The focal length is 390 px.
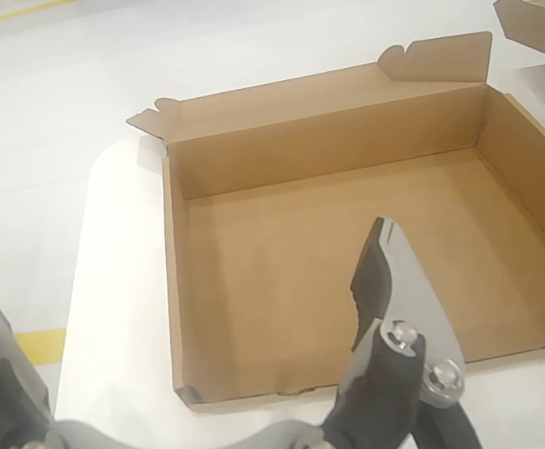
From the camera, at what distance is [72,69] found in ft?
6.45

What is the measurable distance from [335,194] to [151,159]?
0.715 feet

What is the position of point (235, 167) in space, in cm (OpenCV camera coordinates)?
(-3.7, -5.8, 39.6)

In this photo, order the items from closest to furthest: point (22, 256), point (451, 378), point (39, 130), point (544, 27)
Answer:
point (451, 378) < point (544, 27) < point (22, 256) < point (39, 130)

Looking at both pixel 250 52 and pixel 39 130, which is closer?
pixel 39 130

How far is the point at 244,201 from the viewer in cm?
40.6

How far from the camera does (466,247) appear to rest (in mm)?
371

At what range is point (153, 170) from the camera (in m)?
0.45

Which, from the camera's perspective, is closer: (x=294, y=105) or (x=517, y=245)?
(x=517, y=245)

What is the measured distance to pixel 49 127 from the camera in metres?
1.68

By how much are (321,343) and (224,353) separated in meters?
0.08

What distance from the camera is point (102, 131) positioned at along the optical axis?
1634mm

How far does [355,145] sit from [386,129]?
1.29 inches

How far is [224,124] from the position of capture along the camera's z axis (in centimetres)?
39.6

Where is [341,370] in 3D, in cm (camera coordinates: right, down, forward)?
(5.0, 10.9, 30.9)

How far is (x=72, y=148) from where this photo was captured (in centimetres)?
158.2

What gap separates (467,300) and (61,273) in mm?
1228

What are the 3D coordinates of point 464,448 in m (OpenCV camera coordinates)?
(0.036, 0.043, 0.083)

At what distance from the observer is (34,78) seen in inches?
76.22

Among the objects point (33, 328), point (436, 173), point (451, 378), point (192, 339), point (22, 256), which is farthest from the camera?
point (22, 256)

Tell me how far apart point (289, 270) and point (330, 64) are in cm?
164.0

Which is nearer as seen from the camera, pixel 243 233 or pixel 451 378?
pixel 451 378

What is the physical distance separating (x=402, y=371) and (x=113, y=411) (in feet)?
0.93
